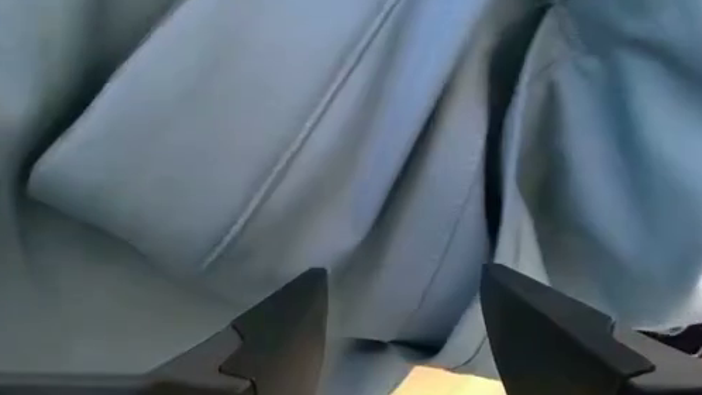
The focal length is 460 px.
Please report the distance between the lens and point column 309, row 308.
approximately 85 mm
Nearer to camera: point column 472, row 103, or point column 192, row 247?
point column 192, row 247
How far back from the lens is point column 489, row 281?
approximately 98 mm
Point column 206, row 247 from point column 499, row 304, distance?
approximately 70 mm
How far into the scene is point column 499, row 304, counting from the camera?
approximately 92 mm
